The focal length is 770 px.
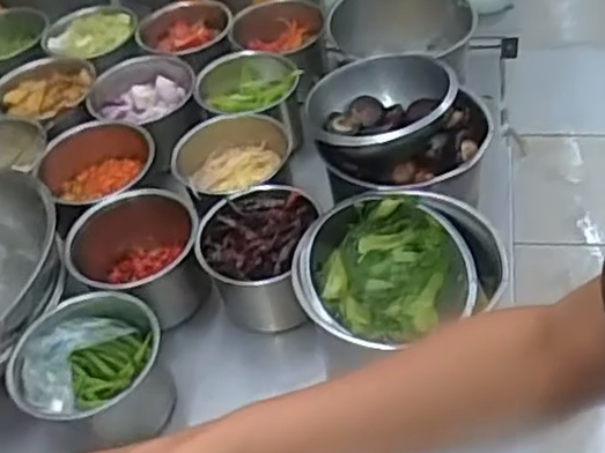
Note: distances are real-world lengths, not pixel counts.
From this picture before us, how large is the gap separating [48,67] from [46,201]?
0.253 m

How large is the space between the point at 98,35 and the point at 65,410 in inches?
20.07

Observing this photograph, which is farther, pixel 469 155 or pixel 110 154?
pixel 110 154

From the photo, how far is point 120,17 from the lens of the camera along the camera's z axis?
1.010 m

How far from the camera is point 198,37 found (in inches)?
38.82

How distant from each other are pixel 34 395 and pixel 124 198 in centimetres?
20.7

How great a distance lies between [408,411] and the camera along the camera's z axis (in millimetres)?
416

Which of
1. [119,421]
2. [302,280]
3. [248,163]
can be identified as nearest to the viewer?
[302,280]

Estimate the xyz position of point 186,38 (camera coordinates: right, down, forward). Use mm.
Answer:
(-144, -237, 996)

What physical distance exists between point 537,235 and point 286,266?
1226 mm

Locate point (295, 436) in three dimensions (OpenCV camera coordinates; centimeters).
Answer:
(-0.3, 11.3, 42.2)

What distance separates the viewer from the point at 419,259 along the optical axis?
705mm

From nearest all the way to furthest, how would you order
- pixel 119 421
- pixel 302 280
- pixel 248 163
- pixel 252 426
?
pixel 252 426 → pixel 302 280 → pixel 119 421 → pixel 248 163

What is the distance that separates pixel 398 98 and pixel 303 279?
0.241 m

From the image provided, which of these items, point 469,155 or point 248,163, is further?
point 248,163

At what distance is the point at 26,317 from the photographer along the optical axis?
0.708 metres

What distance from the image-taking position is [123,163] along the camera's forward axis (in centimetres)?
88.4

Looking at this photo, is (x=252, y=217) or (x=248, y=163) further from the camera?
(x=248, y=163)

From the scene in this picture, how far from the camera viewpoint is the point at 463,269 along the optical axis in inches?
27.38

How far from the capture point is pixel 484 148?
0.754 meters

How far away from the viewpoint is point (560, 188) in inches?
75.69

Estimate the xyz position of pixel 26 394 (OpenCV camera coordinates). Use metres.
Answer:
(-0.224, 0.138, 0.669)

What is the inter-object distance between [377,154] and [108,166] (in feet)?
1.054
